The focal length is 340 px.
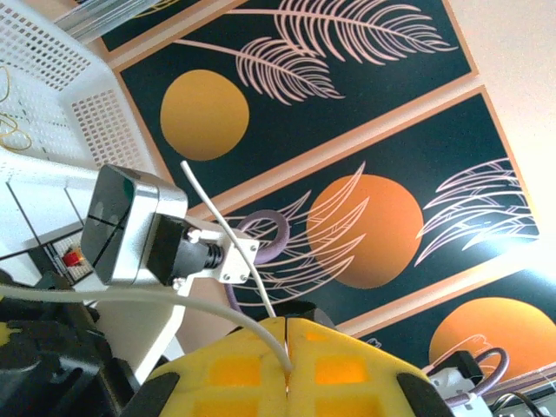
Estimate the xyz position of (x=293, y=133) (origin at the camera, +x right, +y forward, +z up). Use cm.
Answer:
(3.3, 67.5, 15.1)

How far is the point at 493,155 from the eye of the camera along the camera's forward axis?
25.45 inches

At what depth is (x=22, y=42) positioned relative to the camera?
0.509m

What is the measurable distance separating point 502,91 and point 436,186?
0.208 meters

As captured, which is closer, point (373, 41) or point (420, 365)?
point (373, 41)

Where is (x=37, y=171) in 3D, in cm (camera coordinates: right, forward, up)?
(-28.6, 40.8, 4.7)

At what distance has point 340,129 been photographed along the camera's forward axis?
66.6 cm

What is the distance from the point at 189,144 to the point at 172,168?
60 mm

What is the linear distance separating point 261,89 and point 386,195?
0.319 m

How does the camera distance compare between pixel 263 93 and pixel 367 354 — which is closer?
pixel 367 354

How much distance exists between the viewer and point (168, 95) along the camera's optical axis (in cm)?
68.4

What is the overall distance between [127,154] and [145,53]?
21.1 cm

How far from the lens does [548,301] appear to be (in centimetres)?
67.0

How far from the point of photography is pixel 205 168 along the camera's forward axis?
0.695 m

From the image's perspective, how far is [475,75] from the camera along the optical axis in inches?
24.92

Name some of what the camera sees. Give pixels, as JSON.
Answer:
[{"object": "pale grey cable", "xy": [130, 295]}]

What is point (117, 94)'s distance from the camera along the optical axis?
64.7cm

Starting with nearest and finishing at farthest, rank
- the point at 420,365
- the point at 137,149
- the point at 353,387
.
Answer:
1. the point at 353,387
2. the point at 137,149
3. the point at 420,365
